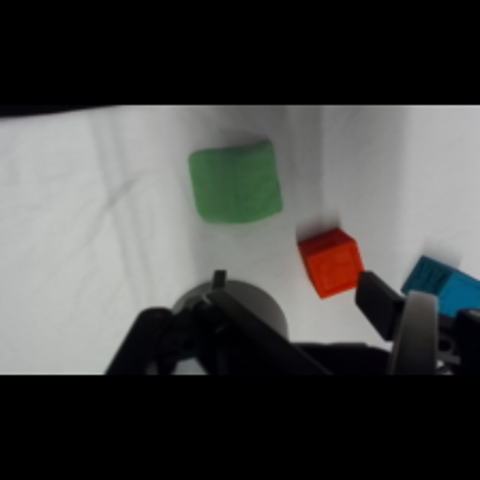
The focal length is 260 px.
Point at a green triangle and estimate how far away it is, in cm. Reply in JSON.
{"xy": [236, 183], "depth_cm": 28.1}
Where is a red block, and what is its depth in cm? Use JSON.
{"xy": [331, 260], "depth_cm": 28.5}
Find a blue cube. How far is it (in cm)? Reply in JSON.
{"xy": [442, 283], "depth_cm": 29.7}
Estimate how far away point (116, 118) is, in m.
0.290
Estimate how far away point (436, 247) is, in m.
0.334
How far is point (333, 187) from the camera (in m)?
0.314
